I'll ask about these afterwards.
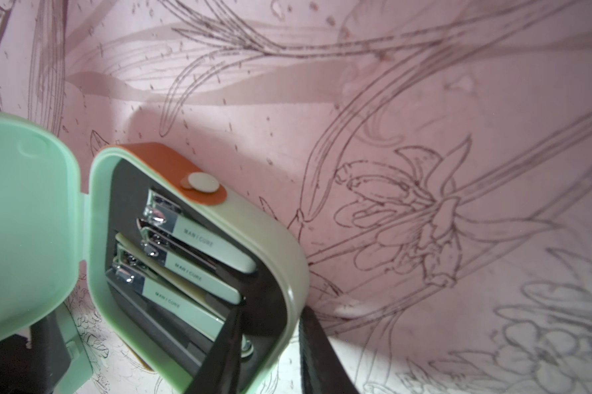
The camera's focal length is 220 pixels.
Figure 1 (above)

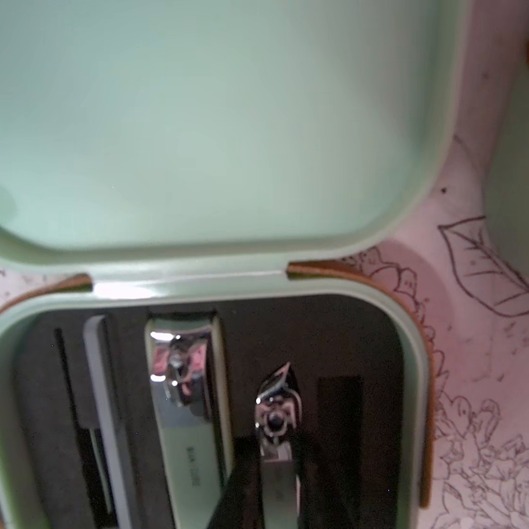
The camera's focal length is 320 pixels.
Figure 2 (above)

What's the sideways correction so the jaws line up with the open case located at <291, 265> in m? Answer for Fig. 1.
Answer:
Right: 0.006 m
